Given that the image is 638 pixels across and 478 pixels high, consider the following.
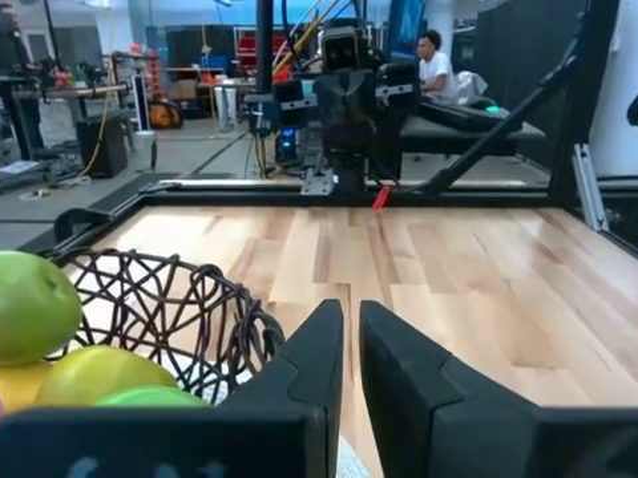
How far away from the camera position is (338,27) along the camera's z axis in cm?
57.3

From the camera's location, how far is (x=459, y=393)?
0.06 metres

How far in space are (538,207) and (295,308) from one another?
1.762 feet

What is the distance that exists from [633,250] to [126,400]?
668 mm

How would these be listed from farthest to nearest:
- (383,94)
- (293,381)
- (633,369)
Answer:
1. (383,94)
2. (633,369)
3. (293,381)

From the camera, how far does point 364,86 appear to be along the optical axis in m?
0.53

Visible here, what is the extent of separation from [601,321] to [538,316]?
0.202 feet

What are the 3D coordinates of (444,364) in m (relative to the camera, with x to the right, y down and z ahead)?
(0.021, 0.021, 0.071)

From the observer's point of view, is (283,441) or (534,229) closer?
(283,441)

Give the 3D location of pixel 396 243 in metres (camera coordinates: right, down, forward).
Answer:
(0.112, 0.007, 0.624)

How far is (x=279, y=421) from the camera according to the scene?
0.112 feet

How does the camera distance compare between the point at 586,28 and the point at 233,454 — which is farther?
the point at 586,28

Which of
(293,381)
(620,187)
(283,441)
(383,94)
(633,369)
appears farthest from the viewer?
(620,187)

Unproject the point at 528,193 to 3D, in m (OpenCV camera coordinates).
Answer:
(0.384, -0.084, 0.795)

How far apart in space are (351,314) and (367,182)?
28.82 inches

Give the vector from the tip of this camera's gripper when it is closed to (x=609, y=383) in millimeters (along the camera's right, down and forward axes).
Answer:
(235, 101, 251)

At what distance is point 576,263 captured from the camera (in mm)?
567

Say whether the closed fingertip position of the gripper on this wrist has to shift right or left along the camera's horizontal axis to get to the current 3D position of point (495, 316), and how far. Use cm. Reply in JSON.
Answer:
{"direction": "right", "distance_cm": 17.5}

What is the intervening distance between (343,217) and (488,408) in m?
0.67

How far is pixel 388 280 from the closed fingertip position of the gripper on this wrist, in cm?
42.0

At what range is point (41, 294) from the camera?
0.28m

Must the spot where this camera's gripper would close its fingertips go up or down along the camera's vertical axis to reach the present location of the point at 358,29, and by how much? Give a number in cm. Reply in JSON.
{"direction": "up", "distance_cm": 28.4}

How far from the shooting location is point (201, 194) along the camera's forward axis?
79.3 centimetres

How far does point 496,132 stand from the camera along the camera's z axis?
762mm

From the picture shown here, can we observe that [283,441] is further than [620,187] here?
No

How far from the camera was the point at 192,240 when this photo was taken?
632 millimetres
